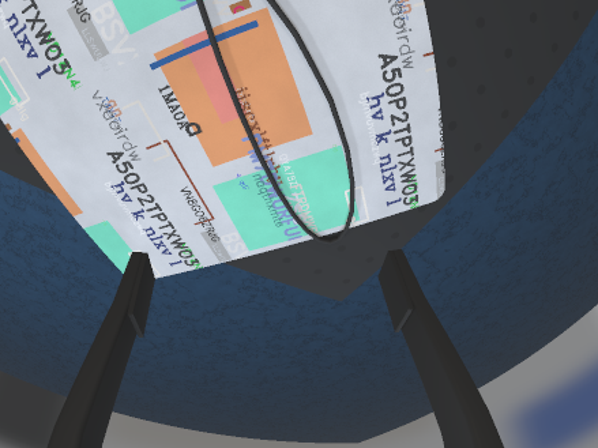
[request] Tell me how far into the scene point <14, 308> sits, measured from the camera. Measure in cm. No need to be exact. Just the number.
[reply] 191
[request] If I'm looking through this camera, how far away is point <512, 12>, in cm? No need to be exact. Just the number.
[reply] 18
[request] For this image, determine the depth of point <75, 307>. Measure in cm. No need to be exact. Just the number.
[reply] 190
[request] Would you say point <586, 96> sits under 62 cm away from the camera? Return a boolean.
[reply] False
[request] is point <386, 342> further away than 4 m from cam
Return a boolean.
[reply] False
